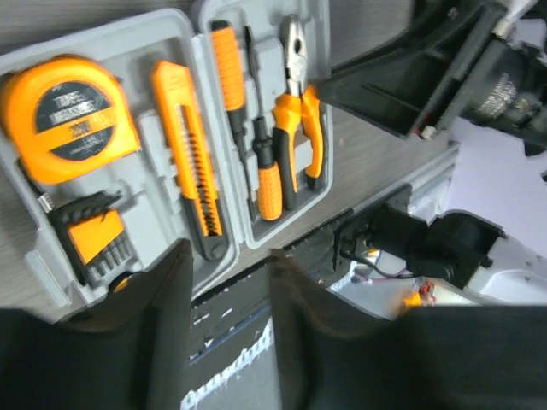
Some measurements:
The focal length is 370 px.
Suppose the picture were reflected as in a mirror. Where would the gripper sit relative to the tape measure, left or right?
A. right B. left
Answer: B
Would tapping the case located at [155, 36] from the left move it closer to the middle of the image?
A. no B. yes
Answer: B
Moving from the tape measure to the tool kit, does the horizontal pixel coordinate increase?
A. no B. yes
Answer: B
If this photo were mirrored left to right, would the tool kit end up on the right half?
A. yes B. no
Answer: A
